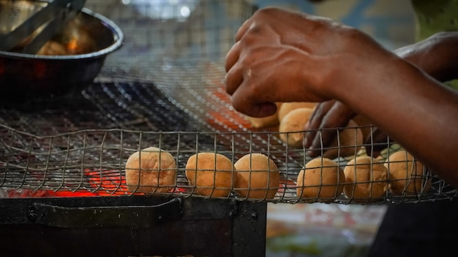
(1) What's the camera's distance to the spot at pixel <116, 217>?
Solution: Roughly 859 mm.
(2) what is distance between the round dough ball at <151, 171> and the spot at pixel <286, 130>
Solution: Roughly 291 mm.
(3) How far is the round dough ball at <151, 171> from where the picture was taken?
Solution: Roughly 871 mm.
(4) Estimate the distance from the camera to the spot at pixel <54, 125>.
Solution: Roughly 1150 mm.
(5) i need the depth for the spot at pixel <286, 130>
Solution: Roughly 1124 mm.
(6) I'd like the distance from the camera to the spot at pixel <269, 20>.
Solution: Roughly 853 mm.
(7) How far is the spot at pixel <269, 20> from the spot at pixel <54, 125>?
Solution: Roughly 398 mm.
